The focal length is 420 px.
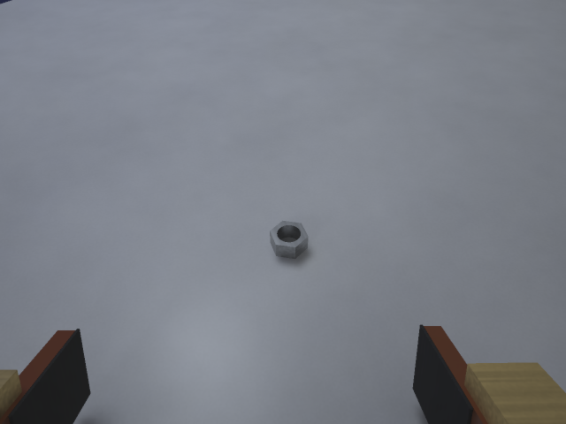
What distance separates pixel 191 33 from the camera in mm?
325

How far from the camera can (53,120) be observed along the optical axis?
0.231 metres

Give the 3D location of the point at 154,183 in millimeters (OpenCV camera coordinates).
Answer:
(-59, -13, 190)

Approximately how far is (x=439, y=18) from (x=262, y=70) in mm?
174

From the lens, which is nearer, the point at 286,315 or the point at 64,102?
the point at 286,315

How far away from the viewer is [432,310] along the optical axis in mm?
140

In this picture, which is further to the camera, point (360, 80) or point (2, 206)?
point (360, 80)

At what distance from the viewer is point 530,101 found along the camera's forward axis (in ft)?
0.800

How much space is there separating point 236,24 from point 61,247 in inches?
9.74

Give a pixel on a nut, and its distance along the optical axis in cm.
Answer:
[288,232], 16.3 cm

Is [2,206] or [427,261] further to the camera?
[2,206]

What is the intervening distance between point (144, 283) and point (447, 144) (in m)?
0.159

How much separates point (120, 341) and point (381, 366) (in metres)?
0.082

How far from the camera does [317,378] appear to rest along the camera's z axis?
12.3 cm

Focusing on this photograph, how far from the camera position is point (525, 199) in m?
0.181

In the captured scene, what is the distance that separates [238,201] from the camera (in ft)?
0.593

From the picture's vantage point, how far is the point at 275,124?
0.742ft

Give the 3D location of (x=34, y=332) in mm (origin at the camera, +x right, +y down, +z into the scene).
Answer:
(-81, 39, 135)
